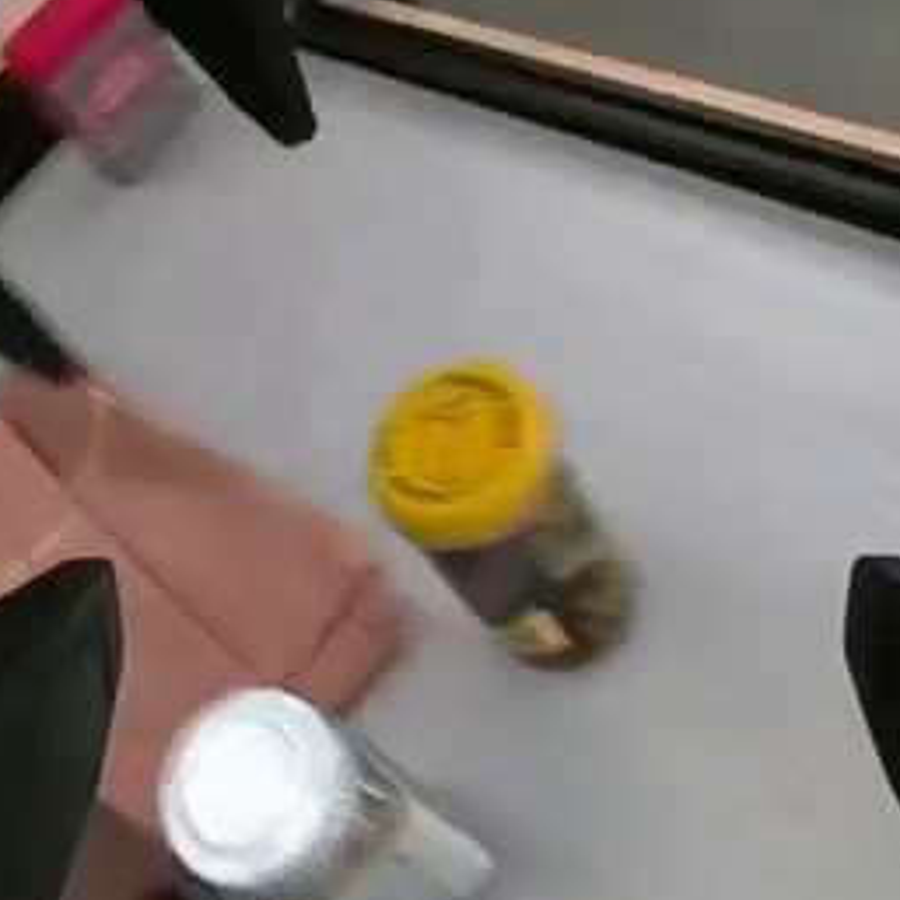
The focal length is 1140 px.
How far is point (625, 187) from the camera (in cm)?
45.8
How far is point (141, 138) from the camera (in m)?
0.58
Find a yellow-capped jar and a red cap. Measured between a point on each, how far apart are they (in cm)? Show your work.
Yellow-capped jar: at (474, 481), depth ≈ 28.1 cm
Red cap: at (36, 43), depth ≈ 53.8 cm
Difference across the image ≈ 26.8 cm
Depth difference = 53.8 - 28.1 = 25.7 cm
Straight-line distance = √(difference across the image² + depth difference²) = √(26.8² + 25.7²) = 37.1 cm
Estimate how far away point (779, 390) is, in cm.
38.4
